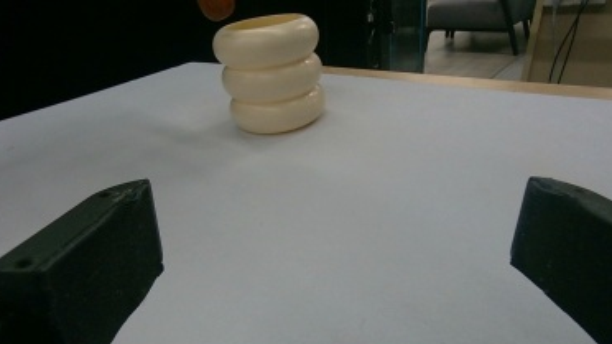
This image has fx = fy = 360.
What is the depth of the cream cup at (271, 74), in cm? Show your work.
Physical size ≈ 9.9 cm
Endpoints: (222, 81), (322, 67)
Size in the image = √((322 - 222)² + (81 - 67)²) = 101 px
Depth = focal length × physical size / size in the image = 360 × 9.9 / 101 = 35.3 cm
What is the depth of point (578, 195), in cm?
7.6
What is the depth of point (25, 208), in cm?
30.3
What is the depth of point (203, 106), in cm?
47.8
